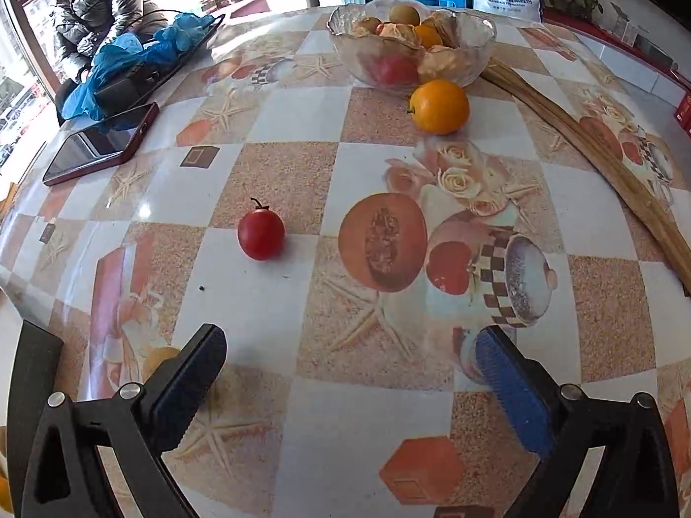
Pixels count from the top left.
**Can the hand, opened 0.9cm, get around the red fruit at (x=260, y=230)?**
no

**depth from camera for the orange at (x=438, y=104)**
15.3cm

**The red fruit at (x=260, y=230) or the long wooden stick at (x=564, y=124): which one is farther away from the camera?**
the long wooden stick

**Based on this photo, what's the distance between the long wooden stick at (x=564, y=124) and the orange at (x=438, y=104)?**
10.6cm

